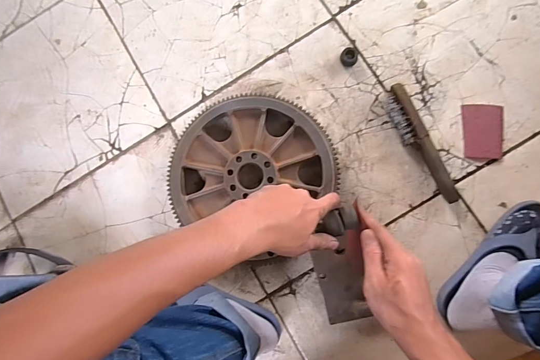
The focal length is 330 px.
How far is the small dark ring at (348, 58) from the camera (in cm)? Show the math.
Edges: (348, 47), (348, 67)
Physical span parallel to the image plane ≈ 4.1 cm
Span in the image = 67 − 47 = 20 px
Distance = focal length × physical span ÷ span in the image = 330 × 4.1 ÷ 20 = 67.6 cm
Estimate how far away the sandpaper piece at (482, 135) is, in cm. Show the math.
Edges: (482, 104), (482, 161)
Physical span parallel to the image plane ≈ 10.6 cm
Span in the image = 161 − 104 = 57 px
Distance = focal length × physical span ÷ span in the image = 330 × 10.6 ÷ 57 = 61.4 cm
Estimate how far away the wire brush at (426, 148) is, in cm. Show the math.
Edges: (391, 85), (452, 203)
Physical span parallel to the image plane ≈ 24.6 cm
Span in the image = √((452 − 391)² + (203 − 85)²) = 133 px
Distance = focal length × physical span ÷ span in the image = 330 × 24.6 ÷ 133 = 61.0 cm
